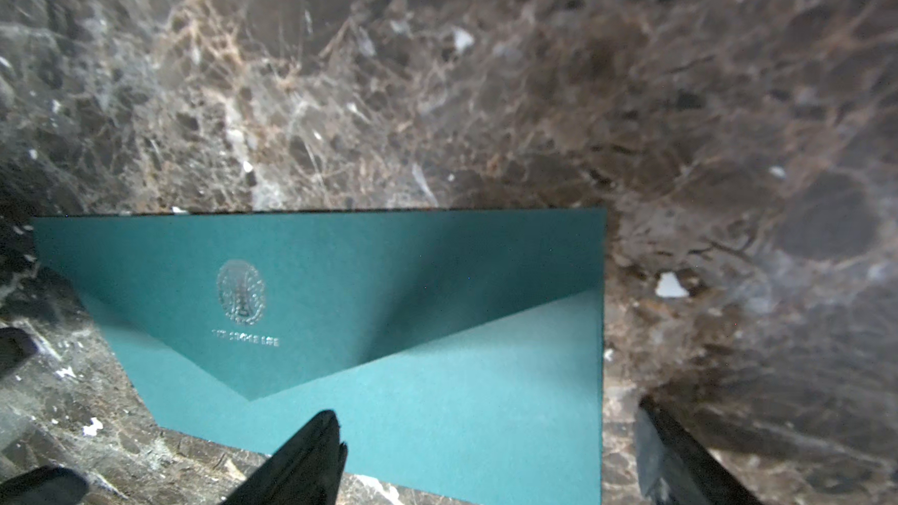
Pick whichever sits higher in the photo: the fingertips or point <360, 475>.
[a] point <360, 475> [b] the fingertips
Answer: b
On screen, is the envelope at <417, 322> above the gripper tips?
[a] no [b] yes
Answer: b
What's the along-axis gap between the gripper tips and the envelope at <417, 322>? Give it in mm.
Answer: 15 millimeters
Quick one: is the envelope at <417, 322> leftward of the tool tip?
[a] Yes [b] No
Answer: a
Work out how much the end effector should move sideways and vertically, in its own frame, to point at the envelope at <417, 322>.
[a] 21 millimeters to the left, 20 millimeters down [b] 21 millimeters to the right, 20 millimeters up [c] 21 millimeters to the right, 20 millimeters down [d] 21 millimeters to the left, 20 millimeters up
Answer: d
